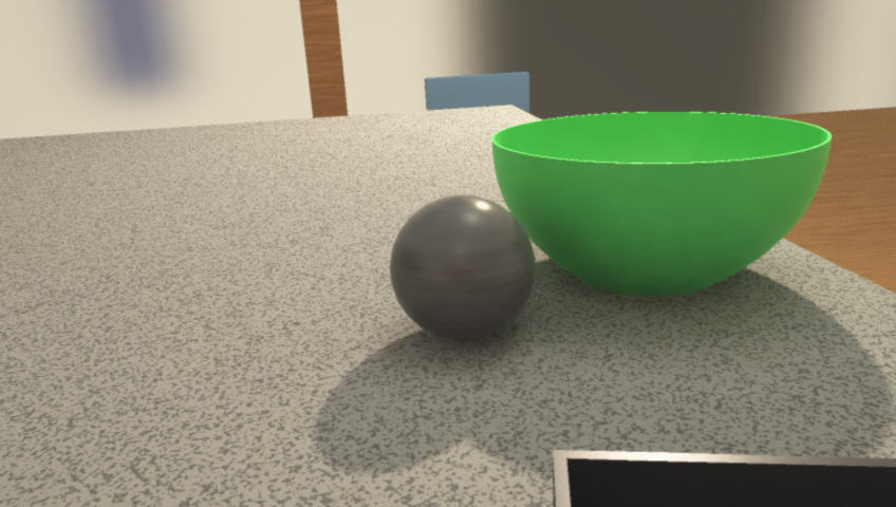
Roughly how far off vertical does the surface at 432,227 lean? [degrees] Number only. 51
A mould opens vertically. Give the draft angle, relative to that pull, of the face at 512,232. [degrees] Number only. 39
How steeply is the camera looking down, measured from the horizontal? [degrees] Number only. 19
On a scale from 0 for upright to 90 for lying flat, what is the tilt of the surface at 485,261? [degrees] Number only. 25
